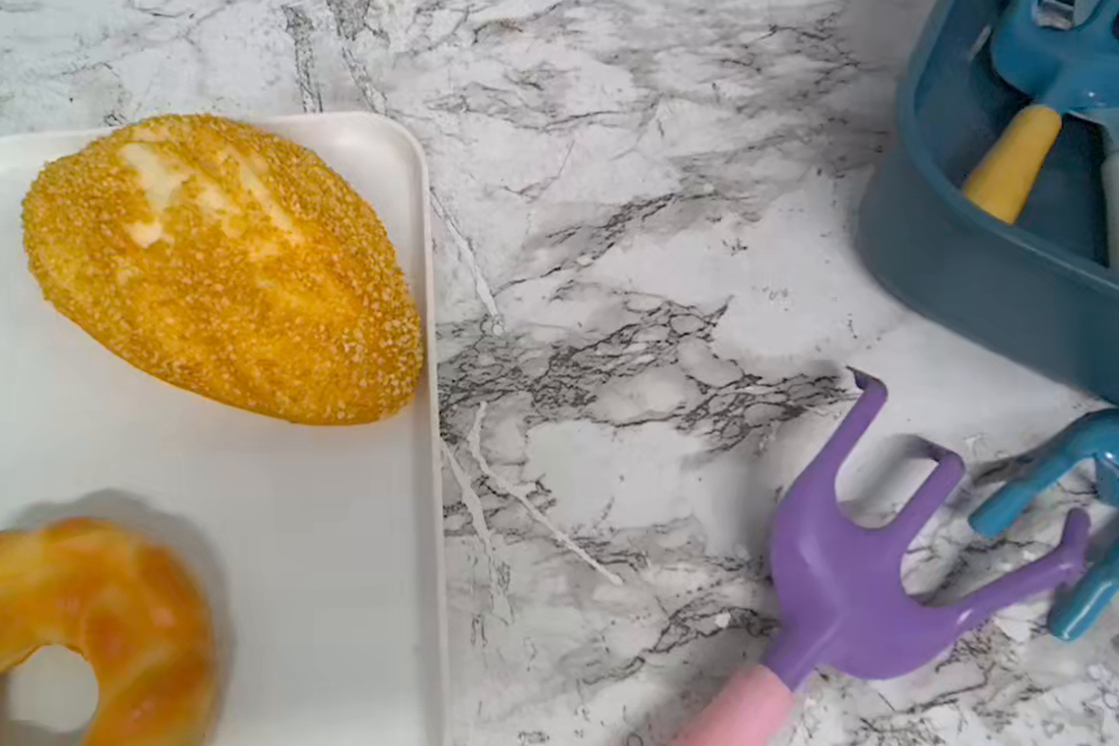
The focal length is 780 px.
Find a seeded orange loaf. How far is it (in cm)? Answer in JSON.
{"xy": [204, 244], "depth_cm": 25.6}
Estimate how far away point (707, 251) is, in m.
0.316
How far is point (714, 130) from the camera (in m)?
0.345
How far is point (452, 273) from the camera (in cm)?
31.6
